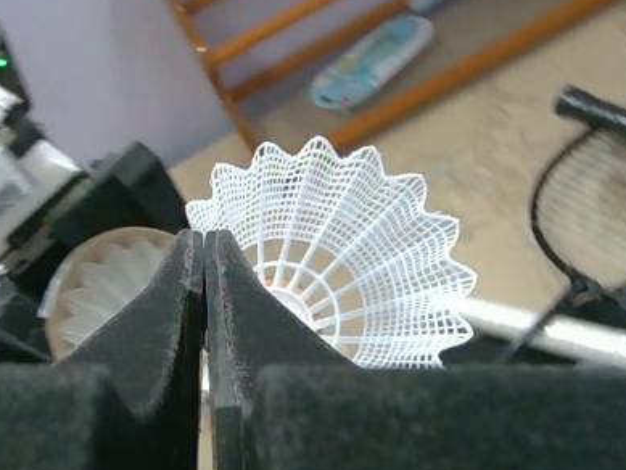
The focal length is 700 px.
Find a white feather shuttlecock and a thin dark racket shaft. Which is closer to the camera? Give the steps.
White feather shuttlecock: pixel (107, 269), depth ≈ 24.6 cm
Thin dark racket shaft: pixel (581, 105), depth ≈ 60.1 cm
Compare the depths: 24.6 < 60.1
Closer: white feather shuttlecock
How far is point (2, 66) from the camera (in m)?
0.36
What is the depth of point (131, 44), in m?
0.81
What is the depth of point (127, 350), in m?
0.08
